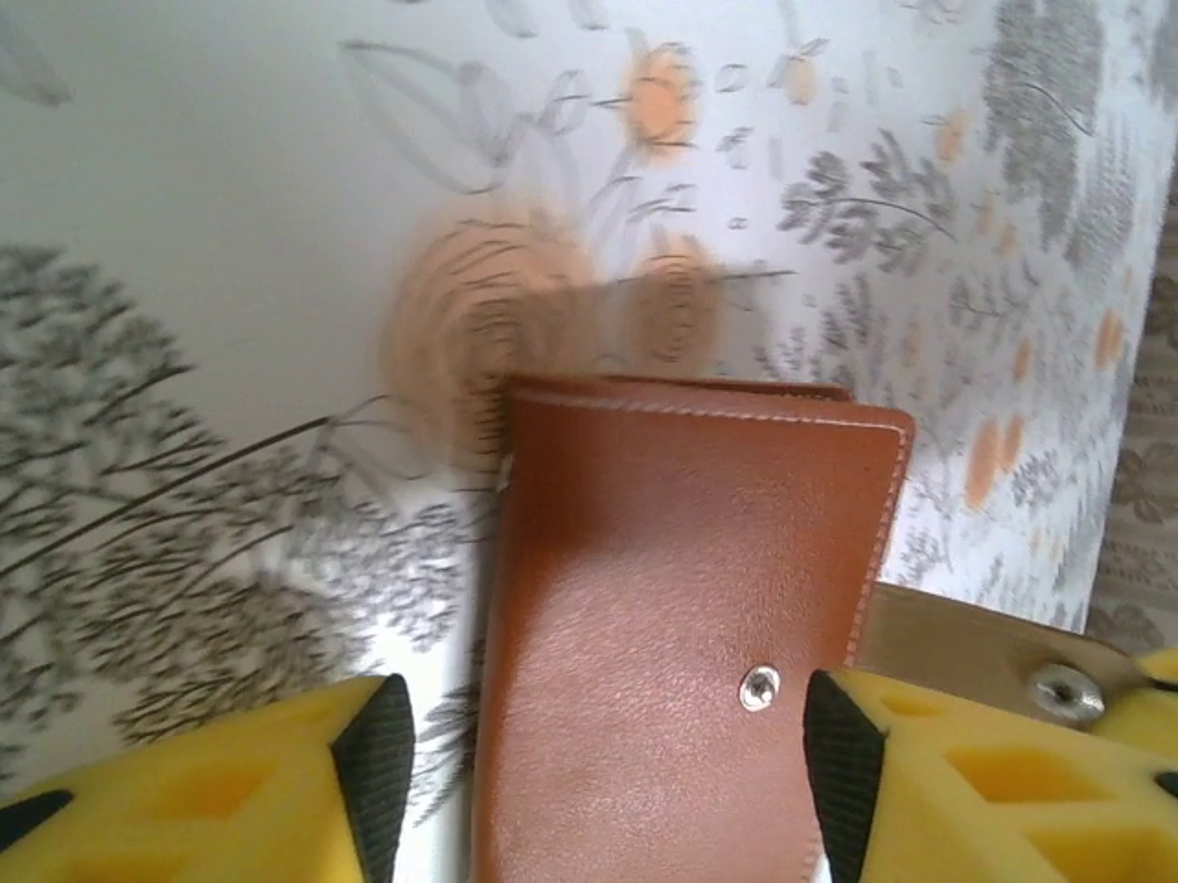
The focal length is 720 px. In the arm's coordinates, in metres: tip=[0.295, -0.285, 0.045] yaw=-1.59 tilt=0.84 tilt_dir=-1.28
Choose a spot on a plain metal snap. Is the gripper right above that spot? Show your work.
Plain metal snap: pixel (1061, 690)
Going straight down, the gripper lands at: (501, 648)
Error right in the picture ≈ 0.083 m
Error up in the picture ≈ -0.021 m
Picture right, in the arm's axes = (cos(yaw), sin(yaw)) = (cos(-1.59), sin(-1.59)) = (-0.019, -1.000)
Picture up, in the arm's axes = (-sin(yaw), cos(yaw)) = (1.000, -0.019)
Move = error right * picture right + error up * picture up = 0.083 * (-0.019, -1.000) + (-0.021) * (1.000, -0.019) = (-0.023, -0.083) m
New position = tip + move = (0.295, -0.285) + (-0.023, -0.083) = (0.272, -0.368) m
Distance to move = sqrt((-0.023)^2 + (-0.083)^2) = 0.086 m
Lined up (within 0.02 m)? 0.086 >= 0.02, so no
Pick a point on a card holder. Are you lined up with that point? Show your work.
Card holder: pixel (692, 538)
Going straight down, the gripper lands at: (501, 648)
Error right in the picture ≈ 0.028 m
Error up in the picture ≈ 0.014 m
Picture right, in the arm's axes = (cos(yaw), sin(yaw)) = (cos(-1.59), sin(-1.59)) = (-0.019, -1.000)
Picture up, in the arm's axes = (-sin(yaw), cos(yaw)) = (1.000, -0.019)
Move = error right * picture right + error up * picture up = 0.028 * (-0.019, -1.000) + 0.014 * (1.000, -0.019) = (0.013, -0.028) m
New position = tip + move = (0.295, -0.285) + (0.013, -0.028) = (0.308, -0.313) m
Distance to move = sqrt(0.013^2 + (-0.028)^2) = 0.031 m
Lined up (within 0.02 m)? 0.031 >= 0.02, so no
